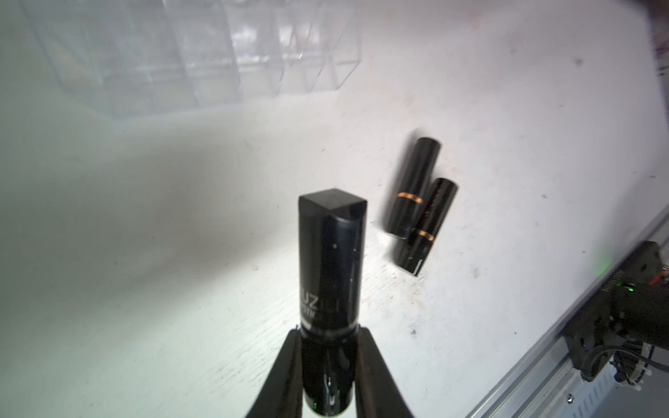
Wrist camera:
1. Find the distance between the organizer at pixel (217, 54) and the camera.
148 millimeters
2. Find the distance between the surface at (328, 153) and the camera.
176 millimeters
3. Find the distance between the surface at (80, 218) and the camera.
130 millimeters
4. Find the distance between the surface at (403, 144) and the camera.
196 millimeters
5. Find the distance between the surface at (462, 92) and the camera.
216 millimeters
